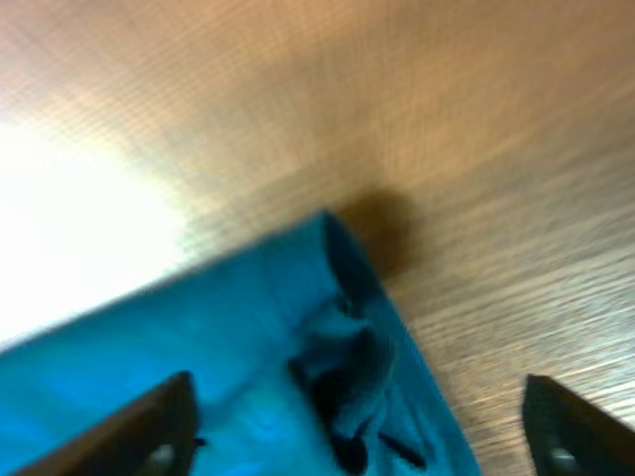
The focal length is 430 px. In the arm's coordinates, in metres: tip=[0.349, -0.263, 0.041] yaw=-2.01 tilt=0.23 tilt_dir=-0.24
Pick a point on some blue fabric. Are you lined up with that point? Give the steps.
Blue fabric: pixel (277, 323)
Where the gripper would land: (376, 313)
Error right in the image ≈ -0.034 m
Error up in the image ≈ -0.005 m
Image right, in the arm's axes = (cos(yaw), sin(yaw)) = (cos(-2.01), sin(-2.01)) = (-0.425, -0.905)
Image up, in the arm's axes = (-sin(yaw), cos(yaw)) = (0.905, -0.425)
Move = error right · image right + error up · image up = -0.034 · (-0.425, -0.905) + (-0.005) · (0.905, -0.425) = (0.010, 0.033) m
Goal = tip + move = (0.349, -0.263) + (0.010, 0.033) = (0.359, -0.230) m
Length of the move = √(0.010² + 0.033²) = 0.034 m
Lined up (within 0.02 m)? 0.034 ≥ 0.02, so no
